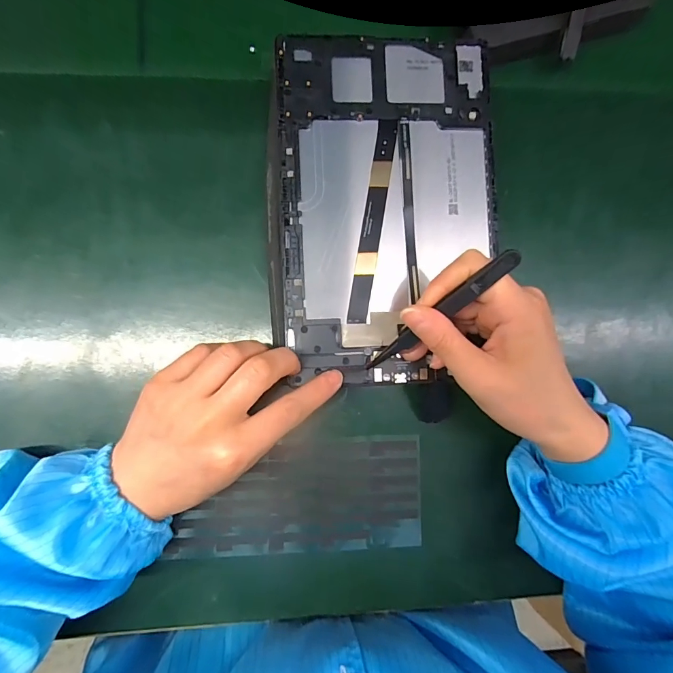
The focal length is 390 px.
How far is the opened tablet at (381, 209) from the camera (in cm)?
27.4
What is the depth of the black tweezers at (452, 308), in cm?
22.7
